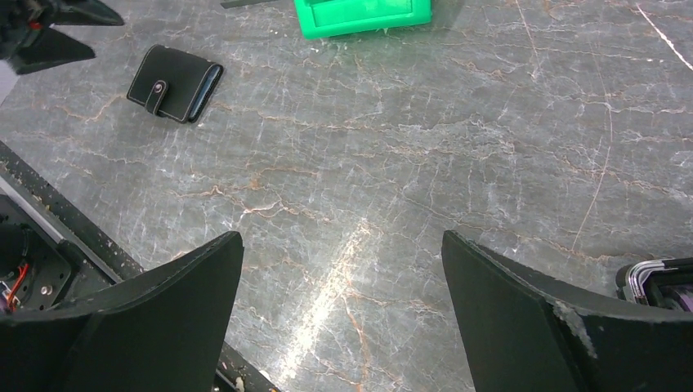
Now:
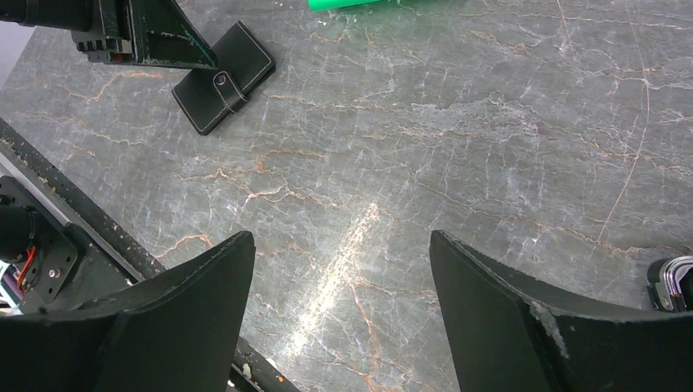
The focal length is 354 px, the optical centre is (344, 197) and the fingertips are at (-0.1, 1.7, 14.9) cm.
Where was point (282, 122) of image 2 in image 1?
[276, 141]
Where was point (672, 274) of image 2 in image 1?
[635, 278]
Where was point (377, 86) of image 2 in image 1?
[366, 108]
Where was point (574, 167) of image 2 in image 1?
[548, 182]
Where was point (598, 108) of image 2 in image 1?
[568, 128]
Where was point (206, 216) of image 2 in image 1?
[201, 232]
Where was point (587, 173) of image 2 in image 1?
[560, 188]
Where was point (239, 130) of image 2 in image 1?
[235, 149]
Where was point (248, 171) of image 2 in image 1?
[244, 188]
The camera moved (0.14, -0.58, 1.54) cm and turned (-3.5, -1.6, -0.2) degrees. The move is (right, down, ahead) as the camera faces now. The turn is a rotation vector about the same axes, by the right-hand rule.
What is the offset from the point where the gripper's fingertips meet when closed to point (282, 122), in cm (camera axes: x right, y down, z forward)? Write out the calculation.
Match in image 1: (276, 141)
Lens distortion: small
Without the rotation = (276, 141) rotated by (3.5, 1.6, 0.2) degrees = (286, 119)
Shift in x = 286 - 282 = 4 px, too small to triangulate
Estimated depth ~ 33.3 cm
Right of the camera = (x - centre x) * depth / focal length = (282 - 344) * 33.3 / 354 = -5.8 cm
Down from the camera = (y - centre y) * depth / focal length = (122 - 197) * 33.3 / 354 = -7.1 cm
From the fingertips = (right, down, depth) - fingertips = (-5.8, -7.1, 33.3) - (-0.1, 1.7, 14.9) = (-5.7, -8.8, 18.4) cm
Between the fingers? no
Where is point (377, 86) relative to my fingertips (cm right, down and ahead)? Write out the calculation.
Match in image 1: (366, 108)
Lens distortion: small
Without the rotation = (366, 108) rotated by (3.5, 1.6, 0.2) degrees = (377, 84)
Shift in y = 84 - 86 = -2 px, too small to triangulate
Estimated depth ~ 30.7 cm
Right of the camera = (x - centre x) * depth / focal length = (377 - 344) * 30.7 / 354 = 2.9 cm
Down from the camera = (y - centre y) * depth / focal length = (86 - 197) * 30.7 / 354 = -9.6 cm
From the fingertips = (right, down, depth) - fingertips = (2.9, -9.6, 30.7) - (-0.1, 1.7, 14.9) = (3.0, -11.3, 15.8) cm
Between the fingers? no
